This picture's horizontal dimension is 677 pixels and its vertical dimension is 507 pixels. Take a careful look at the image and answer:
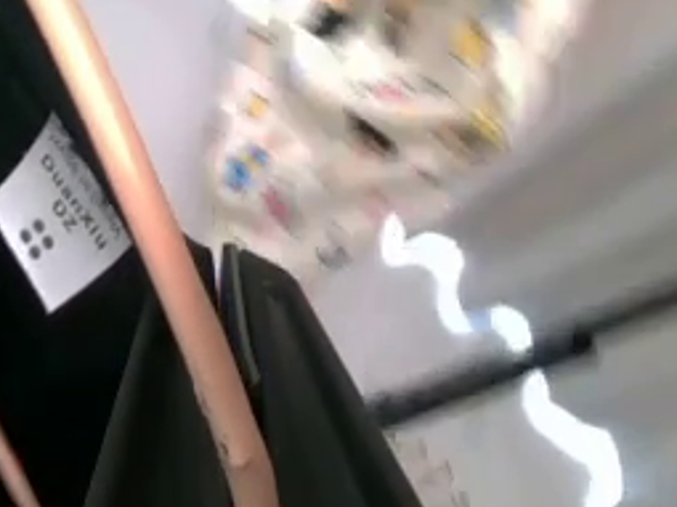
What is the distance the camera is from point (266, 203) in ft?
2.017

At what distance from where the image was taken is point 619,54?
127.8cm

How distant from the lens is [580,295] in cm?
153.5

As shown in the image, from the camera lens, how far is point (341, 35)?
60.6 cm

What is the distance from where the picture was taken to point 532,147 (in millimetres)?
1428

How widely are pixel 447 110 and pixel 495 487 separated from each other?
117.1cm

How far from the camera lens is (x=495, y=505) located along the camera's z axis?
4.953ft

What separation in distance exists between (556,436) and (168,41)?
98.3 cm

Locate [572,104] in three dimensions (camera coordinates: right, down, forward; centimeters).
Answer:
(32.5, -21.5, 136.1)

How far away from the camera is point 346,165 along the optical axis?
0.537m

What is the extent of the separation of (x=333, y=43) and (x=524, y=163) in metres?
0.908

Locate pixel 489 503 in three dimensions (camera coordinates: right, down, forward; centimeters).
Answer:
(24.4, 41.8, 150.5)

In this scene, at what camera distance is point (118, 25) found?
1.464 metres

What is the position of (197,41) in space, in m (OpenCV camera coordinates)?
(-0.256, -0.383, 1.541)

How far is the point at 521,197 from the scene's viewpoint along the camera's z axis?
4.948ft
